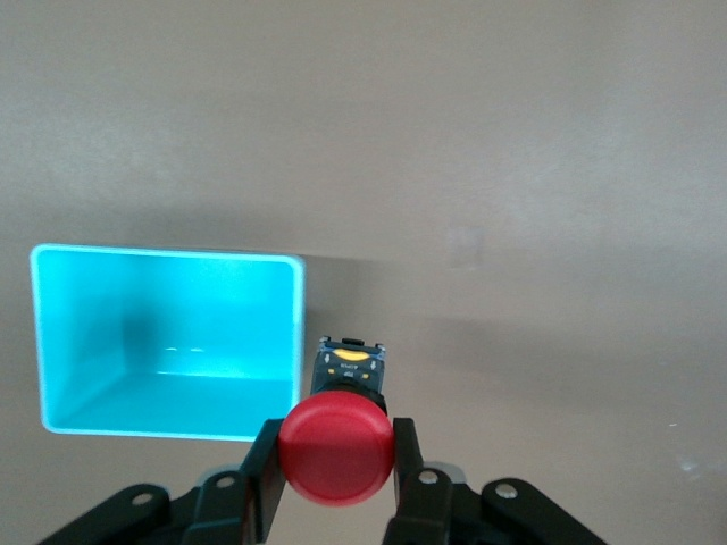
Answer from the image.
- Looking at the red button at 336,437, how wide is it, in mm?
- The estimated width of the red button at 336,437 is 37 mm.
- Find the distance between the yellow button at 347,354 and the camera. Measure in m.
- From the viewpoint of this photo, the yellow button at 347,354 is 0.177 m away.
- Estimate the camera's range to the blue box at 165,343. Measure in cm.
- The camera is separated from the blue box at 165,343 by 31.2 cm.
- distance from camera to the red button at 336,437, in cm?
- In camera coordinates, the red button at 336,437 has a depth of 14.0 cm.
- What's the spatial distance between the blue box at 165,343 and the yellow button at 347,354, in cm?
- From the blue box at 165,343 to the yellow button at 347,354 it is 19.2 cm.
